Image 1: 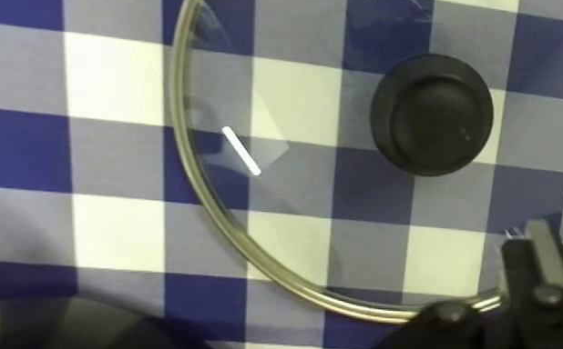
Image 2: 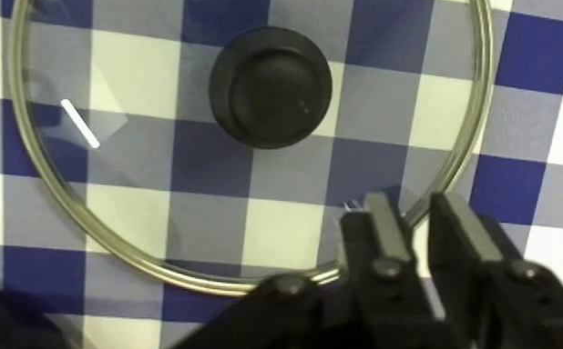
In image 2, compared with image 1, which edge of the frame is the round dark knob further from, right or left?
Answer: Right.
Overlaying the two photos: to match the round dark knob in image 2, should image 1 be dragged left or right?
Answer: Left.
